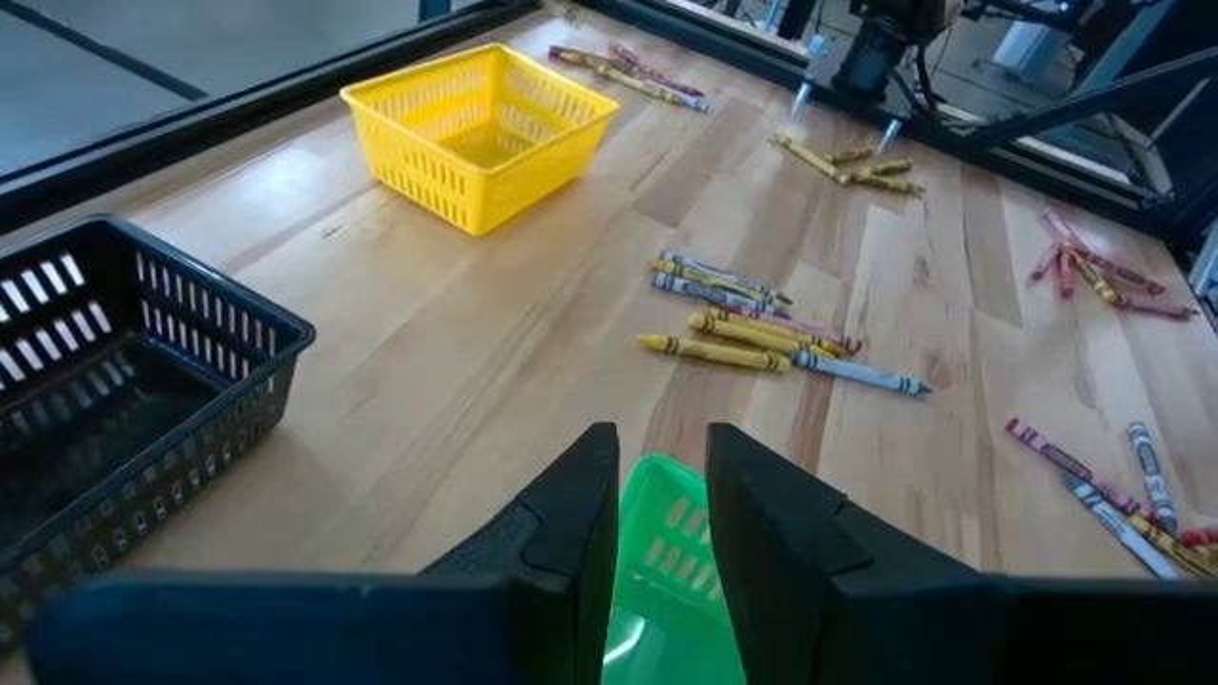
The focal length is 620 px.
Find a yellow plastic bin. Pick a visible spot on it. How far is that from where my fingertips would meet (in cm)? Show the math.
Where the fingertips would meet: pixel (670, 455), depth ≈ 11.0 cm
Yellow plastic bin: pixel (480, 126), depth ≈ 46.7 cm
Ahead = object depth − fingertip depth = 46.7 − 11.0 = 35.7 cm
Right of the fingertips ≈ -11.1 cm
Down from the fingertips ≈ -18.7 cm
Total distance = √(ahead² + right² + down²) = √(35.7² + (-11.1)² + (-18.7)²) = 41.8 cm
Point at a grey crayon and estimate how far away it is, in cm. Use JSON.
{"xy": [1139, 434], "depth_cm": 39.5}
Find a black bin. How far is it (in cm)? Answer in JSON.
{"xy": [149, 352], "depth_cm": 26.8}
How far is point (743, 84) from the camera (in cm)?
68.6
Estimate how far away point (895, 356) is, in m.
0.400
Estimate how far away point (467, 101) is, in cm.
44.9
